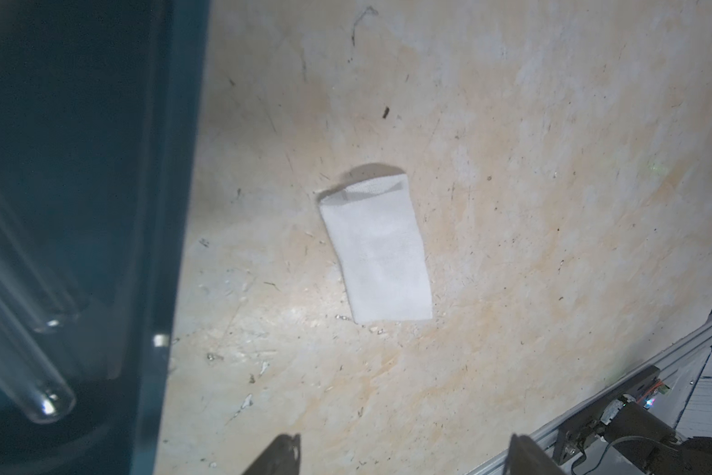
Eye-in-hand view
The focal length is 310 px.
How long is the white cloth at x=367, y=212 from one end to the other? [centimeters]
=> around 8.3 centimeters
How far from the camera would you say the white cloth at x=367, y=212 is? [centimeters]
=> around 15.3 centimeters
